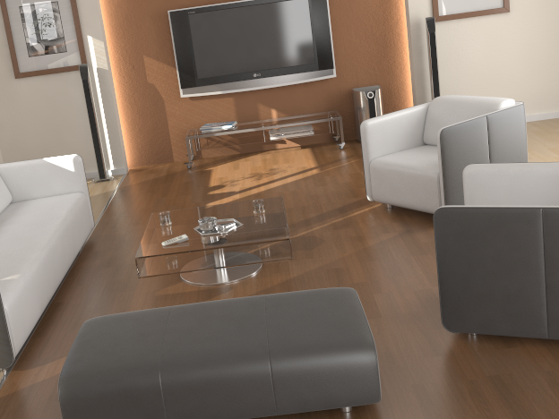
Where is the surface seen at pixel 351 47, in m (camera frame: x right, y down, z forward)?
(0.73, -1.64, 8.04)

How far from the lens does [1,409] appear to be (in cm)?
363

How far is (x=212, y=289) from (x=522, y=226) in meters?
1.96

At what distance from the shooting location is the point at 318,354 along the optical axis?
3.16 metres

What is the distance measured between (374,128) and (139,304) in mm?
2191

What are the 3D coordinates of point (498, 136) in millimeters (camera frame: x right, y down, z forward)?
(1493, -502, 5506)

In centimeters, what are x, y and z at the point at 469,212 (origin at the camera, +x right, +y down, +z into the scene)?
(83, 1, 356)

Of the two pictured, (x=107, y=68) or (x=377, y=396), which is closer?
(x=377, y=396)

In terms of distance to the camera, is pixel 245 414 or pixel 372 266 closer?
pixel 245 414

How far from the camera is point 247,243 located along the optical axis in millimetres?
4554

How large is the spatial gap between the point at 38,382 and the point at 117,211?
295 centimetres

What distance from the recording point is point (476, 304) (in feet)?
12.1

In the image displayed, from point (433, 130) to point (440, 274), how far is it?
2.48 m

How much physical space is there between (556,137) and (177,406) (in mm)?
5264

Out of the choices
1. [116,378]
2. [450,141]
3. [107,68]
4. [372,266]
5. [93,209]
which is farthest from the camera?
[107,68]

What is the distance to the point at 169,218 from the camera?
508 centimetres

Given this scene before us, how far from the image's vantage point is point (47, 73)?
7.70m

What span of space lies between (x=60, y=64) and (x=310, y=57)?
2494 millimetres

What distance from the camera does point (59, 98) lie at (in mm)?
7799

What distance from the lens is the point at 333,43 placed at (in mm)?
8026

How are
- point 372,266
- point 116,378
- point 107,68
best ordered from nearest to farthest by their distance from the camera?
point 116,378, point 372,266, point 107,68

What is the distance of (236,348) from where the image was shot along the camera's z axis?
10.5 ft

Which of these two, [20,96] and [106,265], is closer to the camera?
[106,265]
